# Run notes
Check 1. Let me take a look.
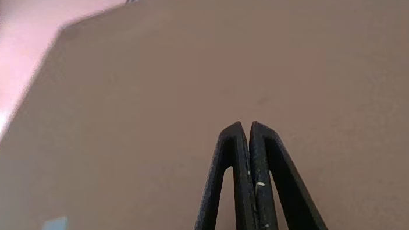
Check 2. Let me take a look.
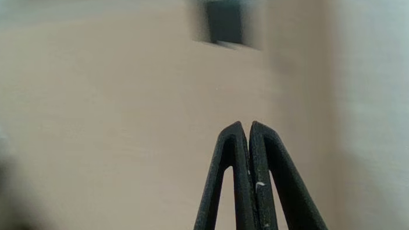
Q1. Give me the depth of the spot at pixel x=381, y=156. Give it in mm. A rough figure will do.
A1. about 355 mm

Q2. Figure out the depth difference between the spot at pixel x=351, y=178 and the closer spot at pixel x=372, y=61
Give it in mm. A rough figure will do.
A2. about 86 mm

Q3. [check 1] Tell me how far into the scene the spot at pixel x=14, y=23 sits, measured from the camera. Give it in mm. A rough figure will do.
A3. about 1098 mm

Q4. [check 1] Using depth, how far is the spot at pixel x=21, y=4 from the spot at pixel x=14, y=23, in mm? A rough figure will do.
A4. about 62 mm

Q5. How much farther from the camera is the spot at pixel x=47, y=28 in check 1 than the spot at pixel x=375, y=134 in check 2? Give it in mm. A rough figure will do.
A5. 765 mm

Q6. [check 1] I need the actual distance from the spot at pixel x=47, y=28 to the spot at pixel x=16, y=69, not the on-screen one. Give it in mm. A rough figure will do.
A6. about 176 mm

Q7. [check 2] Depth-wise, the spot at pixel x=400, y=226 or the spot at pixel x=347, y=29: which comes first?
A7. the spot at pixel x=347, y=29

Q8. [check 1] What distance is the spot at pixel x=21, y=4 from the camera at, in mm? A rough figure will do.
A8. about 1071 mm

